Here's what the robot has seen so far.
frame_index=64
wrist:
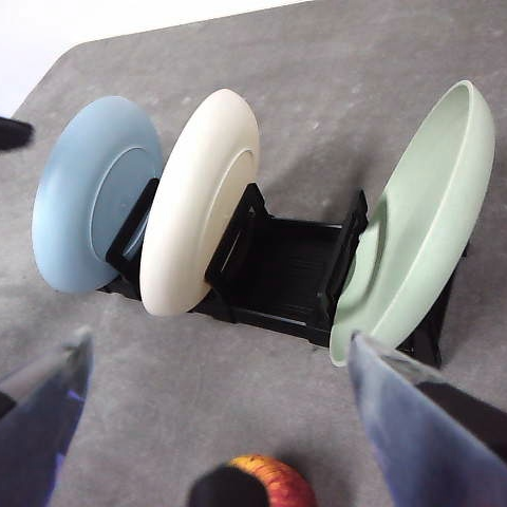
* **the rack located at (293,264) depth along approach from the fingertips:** 31 cm.
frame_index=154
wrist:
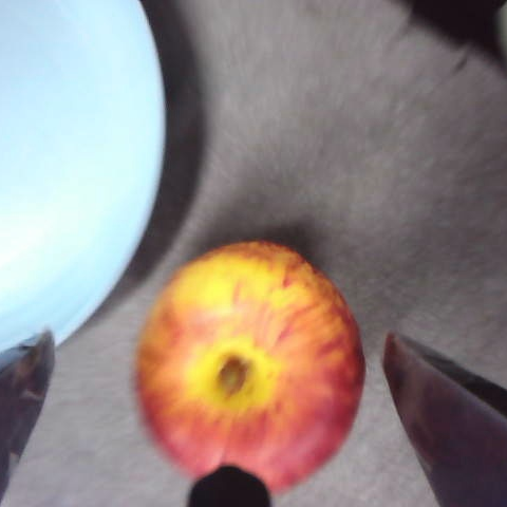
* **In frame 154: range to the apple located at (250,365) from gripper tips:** 1 cm.
